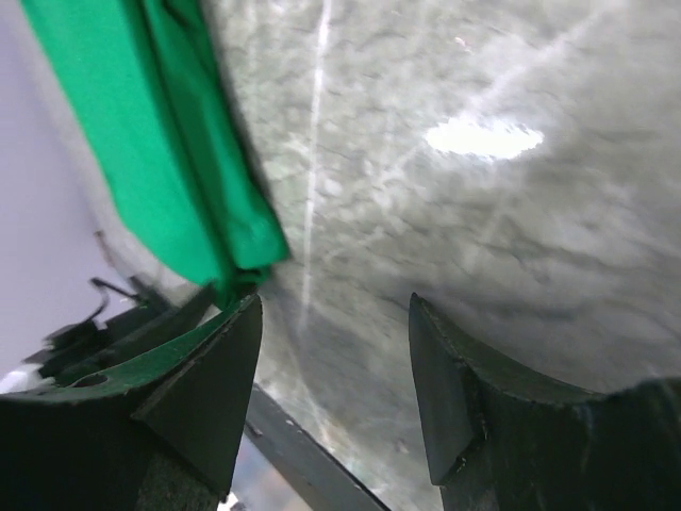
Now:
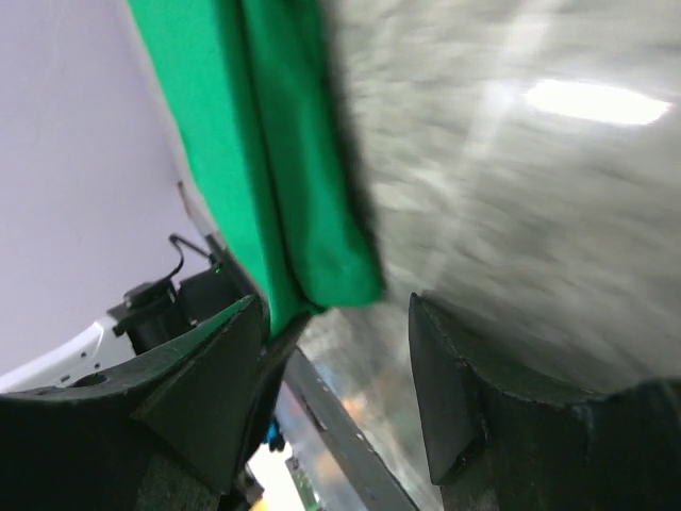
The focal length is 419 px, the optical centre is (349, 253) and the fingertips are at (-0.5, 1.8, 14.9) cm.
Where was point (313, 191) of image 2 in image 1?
[222, 167]
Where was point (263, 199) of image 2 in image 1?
[190, 183]
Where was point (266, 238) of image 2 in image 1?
[200, 218]
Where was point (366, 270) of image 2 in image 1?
[271, 228]
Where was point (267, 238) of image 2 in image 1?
[201, 218]
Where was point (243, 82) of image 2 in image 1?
[156, 91]
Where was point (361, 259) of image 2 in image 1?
[265, 219]
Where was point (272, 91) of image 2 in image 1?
[182, 93]
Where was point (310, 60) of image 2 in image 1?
[206, 68]
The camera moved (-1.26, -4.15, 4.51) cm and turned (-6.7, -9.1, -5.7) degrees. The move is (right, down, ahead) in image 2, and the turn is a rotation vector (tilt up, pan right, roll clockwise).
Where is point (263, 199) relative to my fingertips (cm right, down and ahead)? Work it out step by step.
Match in image 1: (190, 183)
Lens distortion: small
With the camera's turn undone = (190, 183) rotated by (6.7, 9.1, 5.7) degrees = (269, 124)
Disparity in y = 124 - 199 = -75 px
Pixels from centre = 124 - 253 = -129 px
Depth = (focal length * move down - pixels from centre * move ahead) / disparity = (419 * (-4.15) - (-129) * 4.51) / (-75) = (-1738.85 - (-581.79)) / (-75) = -1157.06 / (-75) = 15.4 cm
Right of the camera = (x - centre x) * depth / focal length = (263 - 349) * 15.4 / 419 = -3.2 cm
Down from the camera = (y - centre y) * depth / focal length = (199 - 253) * 15.4 / 419 = -2.0 cm
From the fingertips = (right, down, depth) - fingertips = (-3.2, -2.0, 15.4) - (-0.5, 1.8, 14.9) = (-2.7, -3.8, 0.5) cm
Would closing now pinch that exact spot? no
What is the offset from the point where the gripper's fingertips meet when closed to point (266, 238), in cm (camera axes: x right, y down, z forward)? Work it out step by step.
Match in image 1: (200, 218)
Lens distortion: small
With the camera's turn undone = (200, 218) rotated by (6.7, 9.1, 5.7) degrees = (276, 159)
Disparity in y = 159 - 238 = -79 px
Pixels from centre = 159 - 253 = -94 px
Depth = (focal length * move down - pixels from centre * move ahead) / disparity = (419 * (-4.15) - (-94) * 4.51) / (-79) = (-1738.85 - (-423.94)) / (-79) = -1314.91 / (-79) = 16.6 cm
Right of the camera = (x - centre x) * depth / focal length = (266 - 349) * 16.6 / 419 = -3.3 cm
Down from the camera = (y - centre y) * depth / focal length = (238 - 253) * 16.6 / 419 = -0.6 cm
From the fingertips = (right, down, depth) - fingertips = (-3.3, -0.6, 16.6) - (-0.5, 1.8, 14.9) = (-2.8, -2.4, 1.7) cm
Would closing now pinch that exact spot? no
